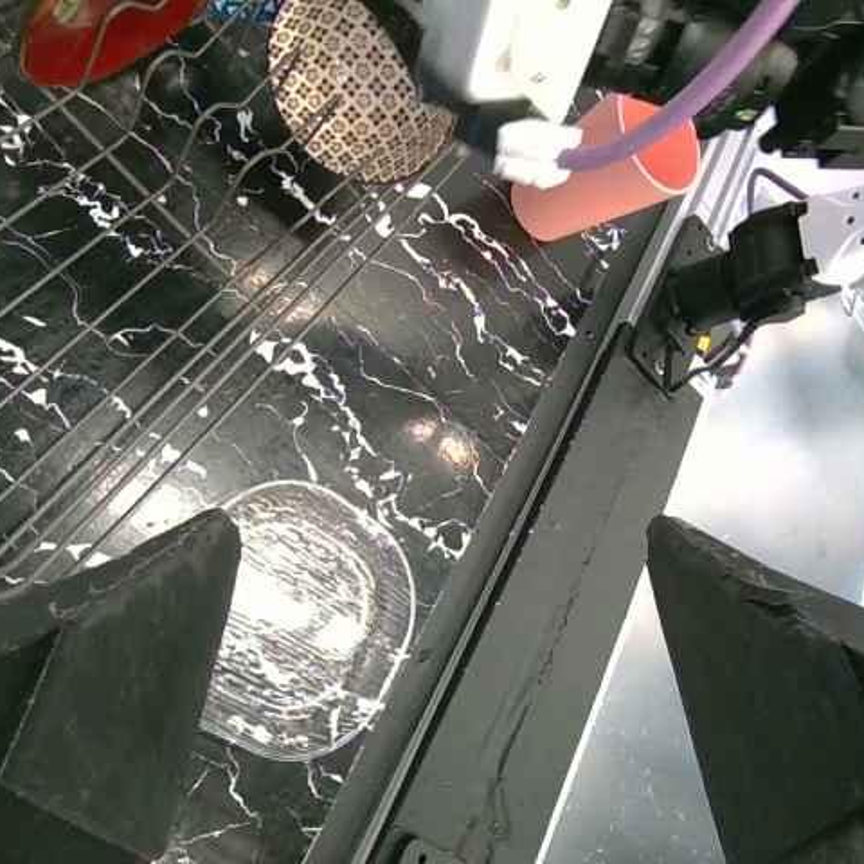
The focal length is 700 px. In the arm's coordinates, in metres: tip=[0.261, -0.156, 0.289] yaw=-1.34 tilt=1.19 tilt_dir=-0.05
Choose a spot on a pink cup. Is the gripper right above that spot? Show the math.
Pink cup: pixel (661, 171)
Spot straight below the gripper: (152, 571)
Error right in the image ≈ 0.295 m
Error up in the image ≈ 0.295 m
Image right, in the arm's axes = (cos(yaw), sin(yaw)) = (cos(-1.34), sin(-1.34)) = (0.229, -0.973)
Image up, in the arm's axes = (-sin(yaw), cos(yaw)) = (0.973, 0.229)
Move = error right × image right + error up × image up = 0.295 × (0.229, -0.973) + 0.295 × (0.973, 0.229) = (0.355, -0.219) m
New position = tip + move = (0.261, -0.156) + (0.355, -0.219) = (0.616, -0.375) m
Distance to move = √(0.355² + (-0.219)²) = 0.417 m
Lined up (within 0.02 m)? 0.417 ≥ 0.02, so no
